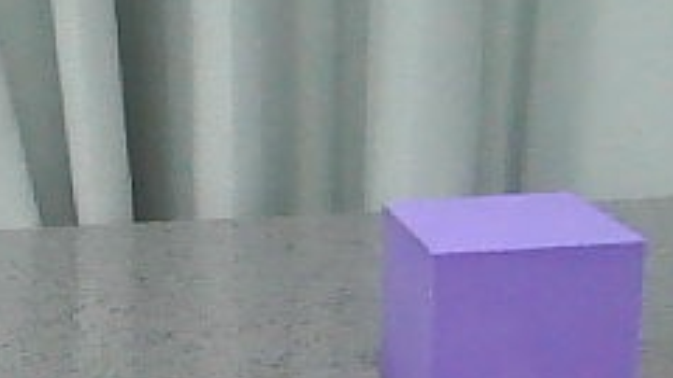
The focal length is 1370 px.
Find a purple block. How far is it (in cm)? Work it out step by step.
Location: (514, 292)
Edge pixels: (385, 319), (640, 319)
Size in the image = 640 − 385 = 255 px
Real size ≈ 7.7 cm
Distance = focal length × real size / size in the image = 1370 × 7.7 / 255 = 41.4 cm
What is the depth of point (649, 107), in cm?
66.0
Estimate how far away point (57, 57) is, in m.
0.656
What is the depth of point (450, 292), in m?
0.386
